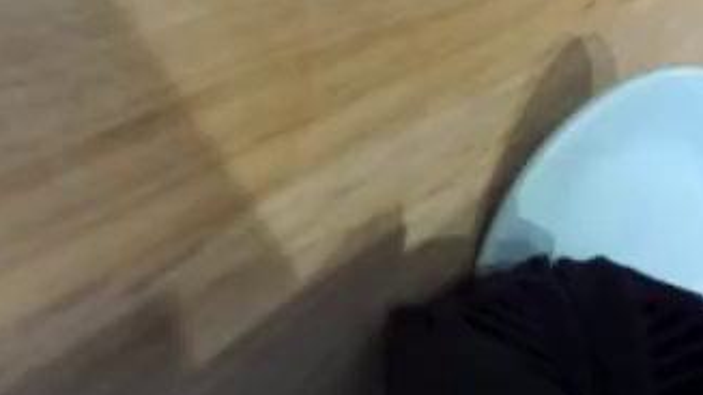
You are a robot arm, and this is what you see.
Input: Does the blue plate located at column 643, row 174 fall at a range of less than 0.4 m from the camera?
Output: yes
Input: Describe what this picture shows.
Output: A blurry close view of a wooden surface with shadows across it, a pale rounded dish at the right and a black gripper part at the bottom.
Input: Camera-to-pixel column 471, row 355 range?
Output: ~0.151 m
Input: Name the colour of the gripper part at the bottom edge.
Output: Black
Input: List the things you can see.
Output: A pale round plate-like object, a wooden surface and part of a black gripper.
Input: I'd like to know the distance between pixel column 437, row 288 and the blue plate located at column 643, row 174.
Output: ~0.067 m
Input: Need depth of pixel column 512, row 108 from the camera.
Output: ~0.185 m
